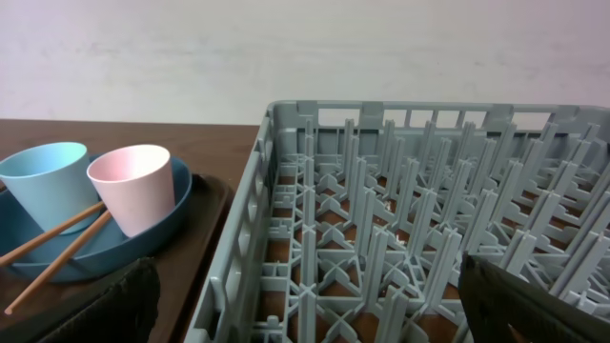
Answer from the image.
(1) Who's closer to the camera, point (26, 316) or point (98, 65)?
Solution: Point (26, 316).
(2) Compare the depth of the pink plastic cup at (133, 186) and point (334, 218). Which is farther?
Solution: Point (334, 218).
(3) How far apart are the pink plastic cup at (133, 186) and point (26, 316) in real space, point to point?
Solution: 5.3 in.
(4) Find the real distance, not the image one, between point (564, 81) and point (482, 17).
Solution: 7.7 in.
